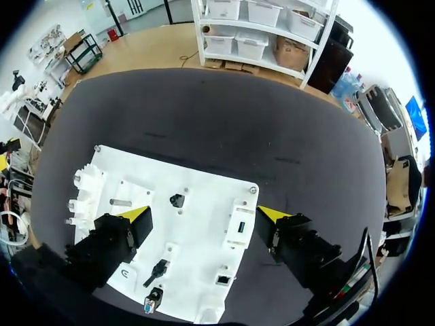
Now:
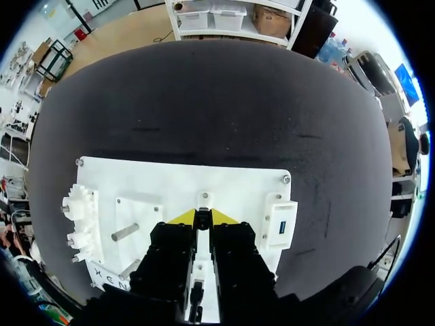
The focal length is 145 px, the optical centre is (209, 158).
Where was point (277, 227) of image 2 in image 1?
[237, 226]
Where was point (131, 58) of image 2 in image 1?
[154, 75]
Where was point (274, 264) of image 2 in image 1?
[235, 265]
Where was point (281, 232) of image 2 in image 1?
[239, 231]
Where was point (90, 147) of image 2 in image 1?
[108, 139]
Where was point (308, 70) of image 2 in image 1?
[300, 103]
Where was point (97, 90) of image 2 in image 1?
[123, 95]
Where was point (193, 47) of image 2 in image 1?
[204, 76]
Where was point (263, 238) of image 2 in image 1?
[224, 233]
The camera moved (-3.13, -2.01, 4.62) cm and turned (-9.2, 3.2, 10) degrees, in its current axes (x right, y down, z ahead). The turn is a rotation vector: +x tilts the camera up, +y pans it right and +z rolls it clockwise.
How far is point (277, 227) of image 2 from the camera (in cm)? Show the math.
Match in image 1: (237, 226)
Lens distortion: too large to triangulate
Depth by eye ≈ 11.5 cm
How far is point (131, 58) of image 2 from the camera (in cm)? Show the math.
Match in image 1: (154, 75)
Lens distortion: too large to triangulate
Depth by eye ≈ 19.0 cm
